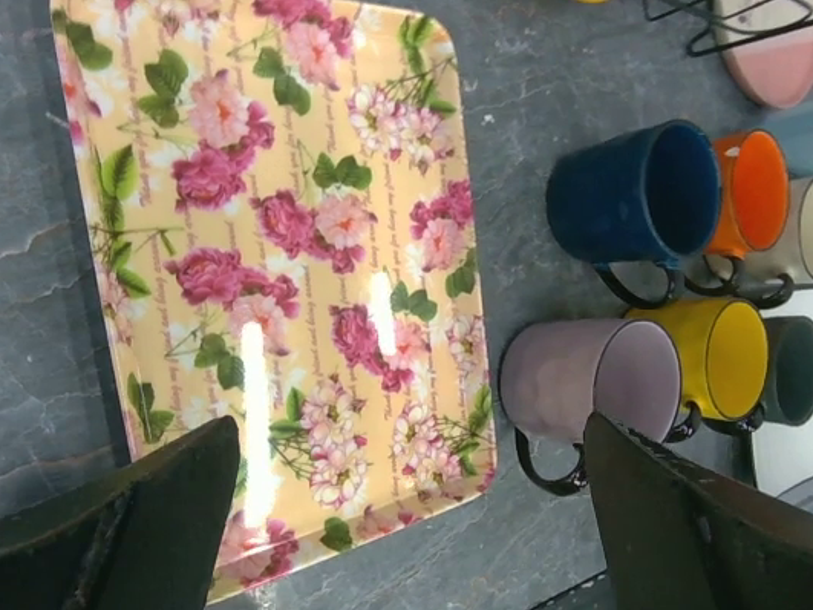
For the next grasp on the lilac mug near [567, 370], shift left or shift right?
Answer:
right
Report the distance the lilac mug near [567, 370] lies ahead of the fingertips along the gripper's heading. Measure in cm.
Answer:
about 13.9 cm
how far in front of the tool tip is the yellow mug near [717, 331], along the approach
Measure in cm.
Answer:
about 20.0 cm
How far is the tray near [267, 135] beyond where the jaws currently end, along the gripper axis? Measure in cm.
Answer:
about 19.9 cm
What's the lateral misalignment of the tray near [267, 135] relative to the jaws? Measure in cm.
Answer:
left by 7.5 cm
